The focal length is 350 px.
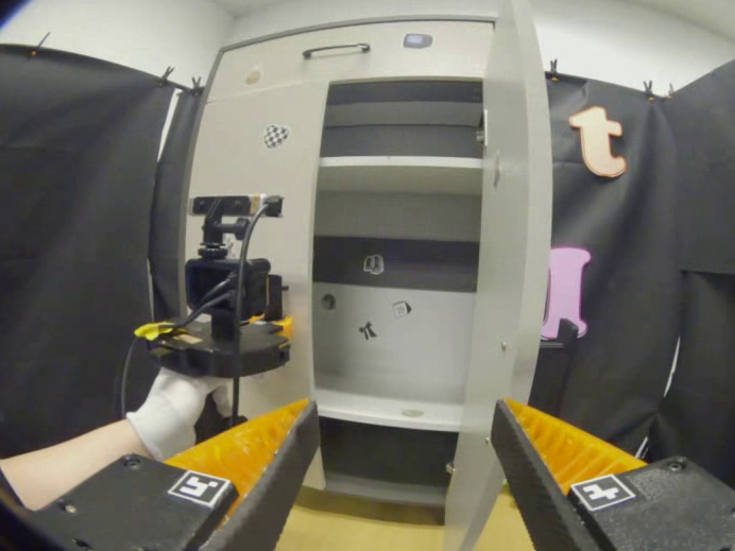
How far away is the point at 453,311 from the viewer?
75.9 cm

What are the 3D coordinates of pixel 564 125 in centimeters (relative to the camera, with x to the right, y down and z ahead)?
(64.0, -57.3, 88.8)

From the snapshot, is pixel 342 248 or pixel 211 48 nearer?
pixel 342 248

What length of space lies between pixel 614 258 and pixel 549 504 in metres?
1.069

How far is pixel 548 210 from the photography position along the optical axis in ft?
0.576

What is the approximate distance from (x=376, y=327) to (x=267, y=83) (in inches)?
25.32

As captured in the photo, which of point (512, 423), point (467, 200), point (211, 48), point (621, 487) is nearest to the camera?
point (621, 487)

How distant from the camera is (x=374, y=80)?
44.9cm

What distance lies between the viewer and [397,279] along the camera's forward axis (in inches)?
30.94

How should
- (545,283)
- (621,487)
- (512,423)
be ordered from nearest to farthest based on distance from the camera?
1. (621,487)
2. (512,423)
3. (545,283)

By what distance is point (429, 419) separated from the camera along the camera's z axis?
516 mm

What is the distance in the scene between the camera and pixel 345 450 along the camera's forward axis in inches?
26.14

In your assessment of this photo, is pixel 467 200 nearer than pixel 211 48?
Yes

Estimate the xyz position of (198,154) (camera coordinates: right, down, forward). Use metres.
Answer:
(-0.301, -0.235, 0.506)

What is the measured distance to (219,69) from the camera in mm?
497

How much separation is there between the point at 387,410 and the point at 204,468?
536 mm

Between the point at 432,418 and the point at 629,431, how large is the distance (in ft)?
2.876

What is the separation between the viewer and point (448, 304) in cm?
76.0

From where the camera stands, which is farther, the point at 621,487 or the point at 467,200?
the point at 467,200

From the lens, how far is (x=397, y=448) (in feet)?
2.136

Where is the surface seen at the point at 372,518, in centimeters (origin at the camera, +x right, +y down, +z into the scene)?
(-1.0, 60.0, 56.2)

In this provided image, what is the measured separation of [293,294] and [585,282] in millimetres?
860

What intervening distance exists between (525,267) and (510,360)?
0.071 meters
